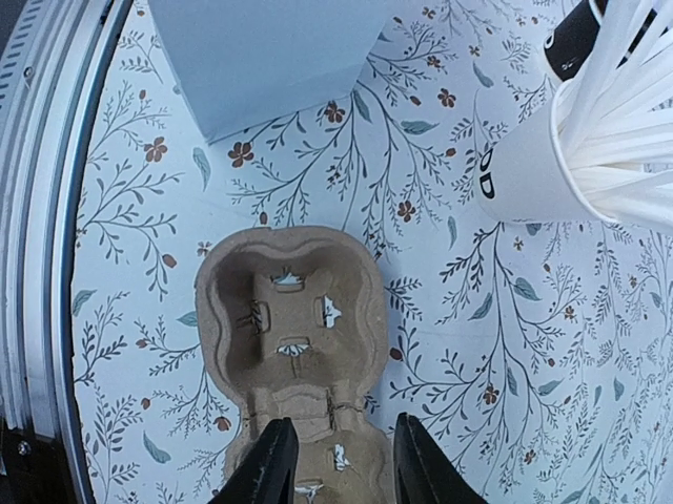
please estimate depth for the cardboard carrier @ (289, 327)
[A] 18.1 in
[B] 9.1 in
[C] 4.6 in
[B] 9.1 in
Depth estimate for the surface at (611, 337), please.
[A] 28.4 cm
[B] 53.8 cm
[A] 28.4 cm
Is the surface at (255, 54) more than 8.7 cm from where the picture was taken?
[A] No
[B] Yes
[B] Yes
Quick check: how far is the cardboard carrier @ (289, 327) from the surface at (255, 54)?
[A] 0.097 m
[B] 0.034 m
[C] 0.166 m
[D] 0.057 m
[C] 0.166 m
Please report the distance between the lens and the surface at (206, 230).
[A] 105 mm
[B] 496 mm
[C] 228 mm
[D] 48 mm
[C] 228 mm
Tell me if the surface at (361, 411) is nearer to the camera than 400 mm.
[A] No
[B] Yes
[B] Yes
